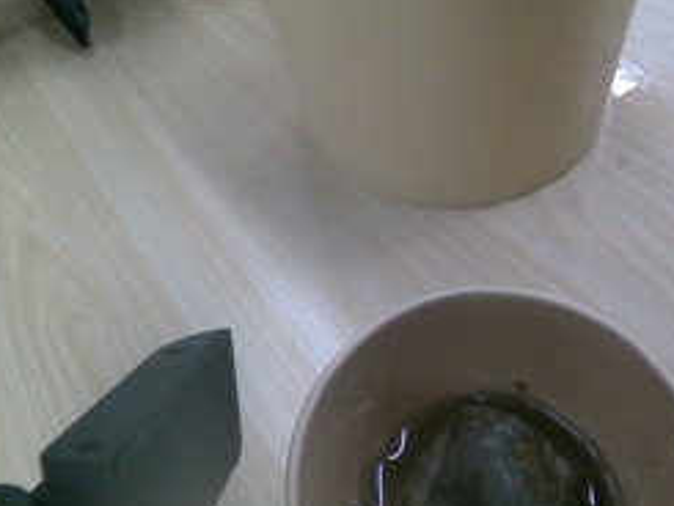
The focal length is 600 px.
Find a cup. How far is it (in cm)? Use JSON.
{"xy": [455, 83], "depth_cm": 19.2}
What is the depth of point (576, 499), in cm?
13.7
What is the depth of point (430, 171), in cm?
22.6
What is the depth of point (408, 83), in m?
0.194
